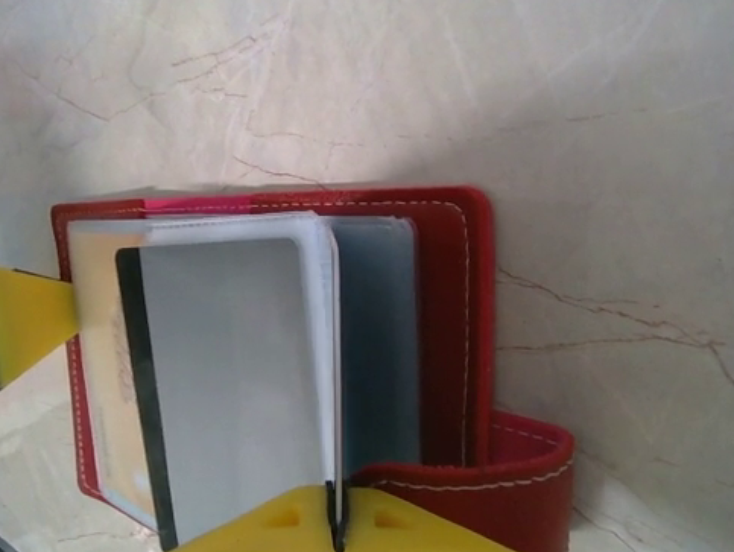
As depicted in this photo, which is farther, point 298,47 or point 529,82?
point 298,47

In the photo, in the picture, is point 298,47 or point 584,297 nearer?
point 584,297

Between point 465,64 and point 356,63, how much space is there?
0.02 metres

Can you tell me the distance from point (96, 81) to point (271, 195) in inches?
3.15

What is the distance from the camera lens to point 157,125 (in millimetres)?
160

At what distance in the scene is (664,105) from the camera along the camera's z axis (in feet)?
0.29

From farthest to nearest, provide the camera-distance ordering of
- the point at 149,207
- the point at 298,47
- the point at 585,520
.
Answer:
the point at 149,207 → the point at 298,47 → the point at 585,520

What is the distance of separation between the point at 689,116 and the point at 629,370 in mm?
39

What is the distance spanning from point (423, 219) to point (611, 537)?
0.06m

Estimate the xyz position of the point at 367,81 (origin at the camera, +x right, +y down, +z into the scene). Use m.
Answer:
(0.000, -0.038, 0.117)

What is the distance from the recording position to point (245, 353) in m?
0.11

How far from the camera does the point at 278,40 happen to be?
0.13 meters

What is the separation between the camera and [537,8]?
0.10 metres

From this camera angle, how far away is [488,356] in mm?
109

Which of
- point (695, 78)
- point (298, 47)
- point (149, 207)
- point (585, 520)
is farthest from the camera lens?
point (149, 207)

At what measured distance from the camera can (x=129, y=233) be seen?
15.8 centimetres

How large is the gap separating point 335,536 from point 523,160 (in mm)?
66

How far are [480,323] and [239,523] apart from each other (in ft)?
0.18

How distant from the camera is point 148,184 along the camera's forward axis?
0.548 ft

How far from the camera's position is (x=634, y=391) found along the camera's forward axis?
96 millimetres

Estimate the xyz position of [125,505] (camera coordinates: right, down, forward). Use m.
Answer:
(-0.077, 0.073, 0.183)

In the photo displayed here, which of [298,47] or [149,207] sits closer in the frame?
[298,47]

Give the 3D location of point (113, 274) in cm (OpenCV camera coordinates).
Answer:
(-7.2, 0.0, 16.5)
